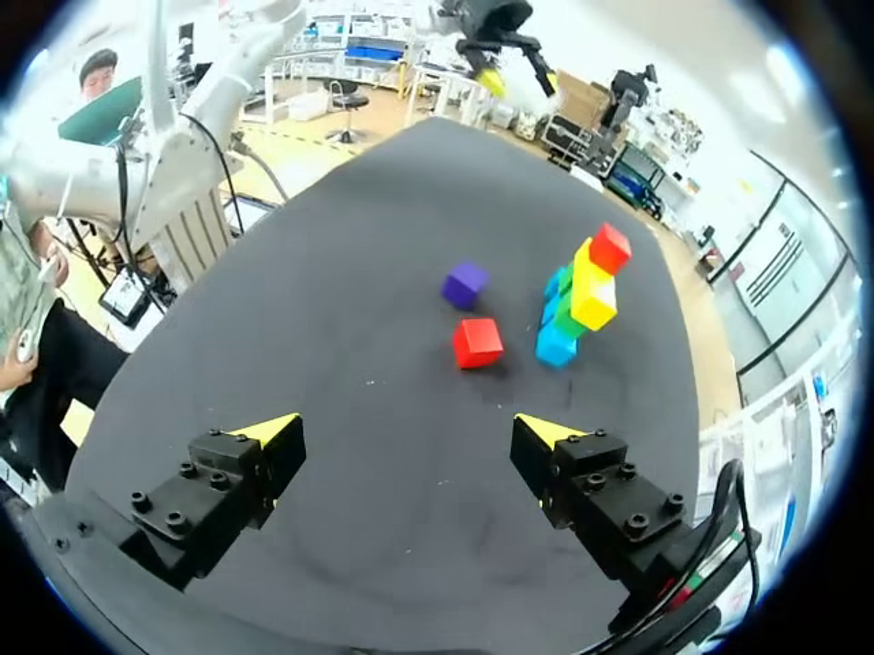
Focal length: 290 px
For the red cube at x=478, y=344, the width is 3.9 centimeters.
